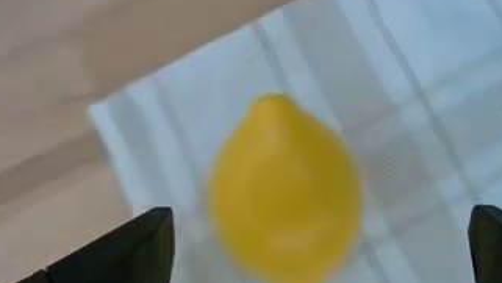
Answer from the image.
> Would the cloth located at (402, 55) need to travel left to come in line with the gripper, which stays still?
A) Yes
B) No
A
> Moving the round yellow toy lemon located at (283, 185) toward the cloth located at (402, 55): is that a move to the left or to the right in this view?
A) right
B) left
A
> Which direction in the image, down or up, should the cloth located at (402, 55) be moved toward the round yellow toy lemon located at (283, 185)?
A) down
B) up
A
